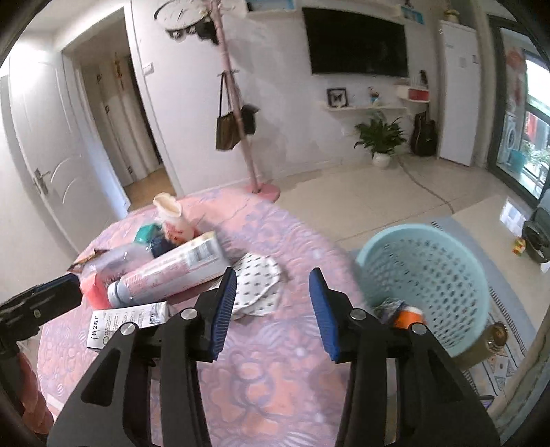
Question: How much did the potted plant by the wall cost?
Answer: I can't tell its price.

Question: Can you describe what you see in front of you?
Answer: I see a room with a cluttered table covered in a pinkish patterned cloth, a round green basin on the floor, and a wall-mounted screen and a potted plant in the background.

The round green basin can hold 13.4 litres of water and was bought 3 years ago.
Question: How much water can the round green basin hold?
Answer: The round green basin can hold 13.4 litres of water.

Question: How far does the camera sit from the pink table at pixel <275, 361>? Use centimeters. Answer in JSON.
Answer: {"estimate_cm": 16.3}

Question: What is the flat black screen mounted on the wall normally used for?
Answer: Watching TV or video.

Question: Say which is more distant from the camera: pixel <256, 199> or the tube at pixel <172, 272>. Answer in JSON.
Answer: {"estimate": "pixel <256, 199>"}

